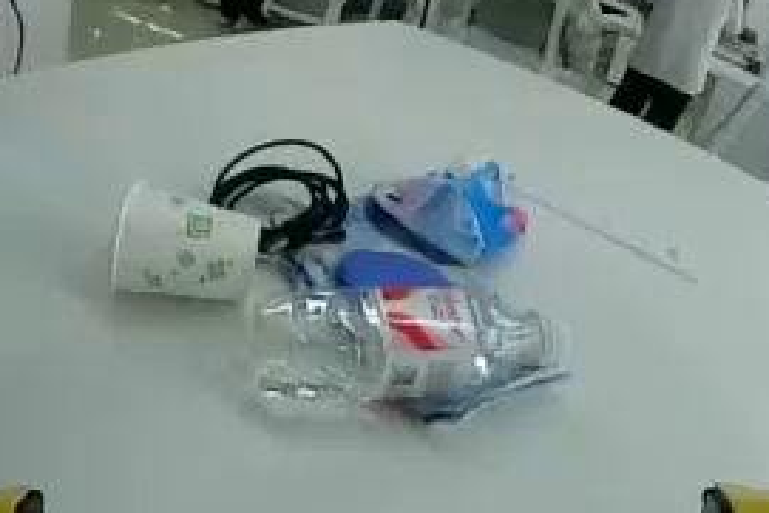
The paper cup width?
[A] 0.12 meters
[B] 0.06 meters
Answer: [B]
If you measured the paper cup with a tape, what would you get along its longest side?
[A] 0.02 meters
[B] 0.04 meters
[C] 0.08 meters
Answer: [C]
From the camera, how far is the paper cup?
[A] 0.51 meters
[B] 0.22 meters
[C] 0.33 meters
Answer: [C]
